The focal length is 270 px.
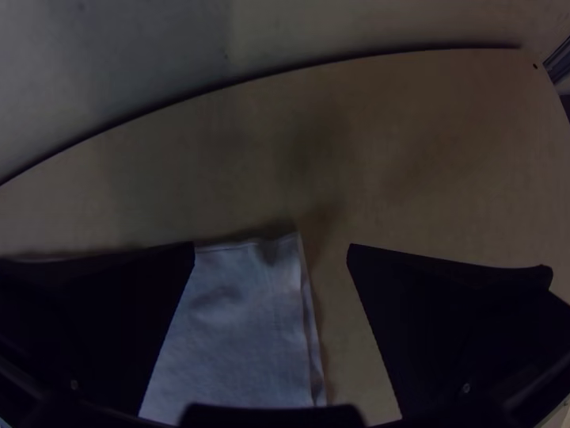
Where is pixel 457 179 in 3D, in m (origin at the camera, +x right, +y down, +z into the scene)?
(0.108, -0.018, 0.145)

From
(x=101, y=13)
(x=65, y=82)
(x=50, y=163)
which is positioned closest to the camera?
(x=101, y=13)

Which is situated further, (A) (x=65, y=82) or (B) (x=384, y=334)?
(A) (x=65, y=82)

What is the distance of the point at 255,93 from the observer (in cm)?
15.6

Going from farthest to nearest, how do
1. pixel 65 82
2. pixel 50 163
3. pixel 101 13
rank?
pixel 50 163
pixel 65 82
pixel 101 13

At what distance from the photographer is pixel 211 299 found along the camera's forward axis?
14.7 cm

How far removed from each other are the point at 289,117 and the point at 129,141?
0.109 m

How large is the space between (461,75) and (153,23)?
0.671 ft

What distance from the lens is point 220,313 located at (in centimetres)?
14.6

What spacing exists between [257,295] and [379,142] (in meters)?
0.111

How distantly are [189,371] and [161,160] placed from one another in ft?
0.441

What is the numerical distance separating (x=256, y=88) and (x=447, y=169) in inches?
5.12

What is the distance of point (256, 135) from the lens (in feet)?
0.503

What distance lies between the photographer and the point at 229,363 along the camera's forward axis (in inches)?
5.61

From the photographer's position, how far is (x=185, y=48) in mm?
129

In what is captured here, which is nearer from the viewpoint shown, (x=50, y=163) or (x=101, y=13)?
(x=101, y=13)

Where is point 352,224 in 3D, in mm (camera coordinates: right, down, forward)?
(37, 6, 147)

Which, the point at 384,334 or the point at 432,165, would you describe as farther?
the point at 432,165

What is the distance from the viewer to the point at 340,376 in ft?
0.460

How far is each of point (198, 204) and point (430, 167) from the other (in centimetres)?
14.0

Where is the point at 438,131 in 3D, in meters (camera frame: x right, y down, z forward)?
(0.099, -0.049, 0.148)

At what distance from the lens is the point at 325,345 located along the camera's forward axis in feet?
0.467

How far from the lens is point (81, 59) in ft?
0.343
